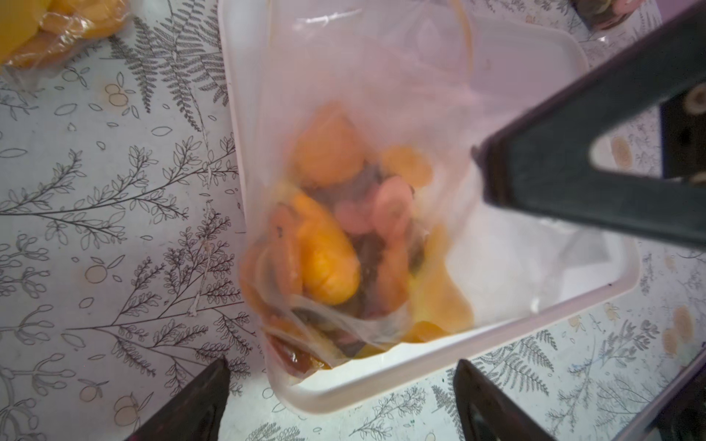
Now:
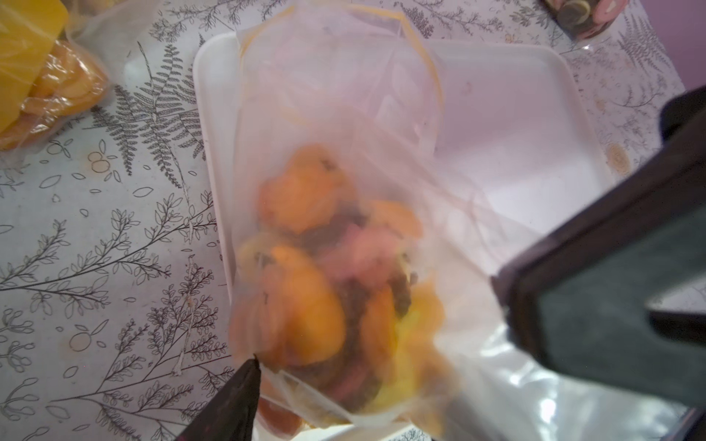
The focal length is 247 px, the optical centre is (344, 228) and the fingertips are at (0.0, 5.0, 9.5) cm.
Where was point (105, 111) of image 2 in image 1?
[123, 42]
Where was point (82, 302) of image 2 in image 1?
[99, 235]
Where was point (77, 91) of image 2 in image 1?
[99, 14]
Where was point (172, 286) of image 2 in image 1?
[189, 228]
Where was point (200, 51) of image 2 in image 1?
out of view
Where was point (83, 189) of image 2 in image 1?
[100, 121]
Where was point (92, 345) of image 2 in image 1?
[108, 278]
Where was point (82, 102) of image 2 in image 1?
[103, 26]
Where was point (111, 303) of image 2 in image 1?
[128, 239]
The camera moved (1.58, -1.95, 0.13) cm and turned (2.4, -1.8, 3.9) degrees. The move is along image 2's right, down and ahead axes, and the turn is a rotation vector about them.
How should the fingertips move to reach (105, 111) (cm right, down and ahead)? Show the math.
Same point in image 1: (123, 42)
Lens distortion: small, but non-square pixels can throw off triangulation
Depth ≈ 15.4 cm
Right of the camera ≈ -14.9 cm
Down from the camera ≈ -6.9 cm
From the fingertips = (right, down, depth) - fingertips = (-14.9, -6.9, 15.4) - (0.0, 5.0, 9.5) = (-14.9, -11.9, 5.9) cm
Would closing now pinch that exact spot? no
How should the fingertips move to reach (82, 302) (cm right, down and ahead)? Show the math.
Same point in image 1: (99, 235)
Lens distortion: small, but non-square pixels can throw off triangulation
Depth ≈ 13.2 cm
Right of the camera ≈ -14.0 cm
Down from the camera ≈ 3.7 cm
From the fingertips = (right, down, depth) - fingertips = (-14.0, 3.7, 13.2) - (0.0, 5.0, 9.5) = (-14.0, -1.3, 3.7) cm
Would closing now pinch that exact spot? no
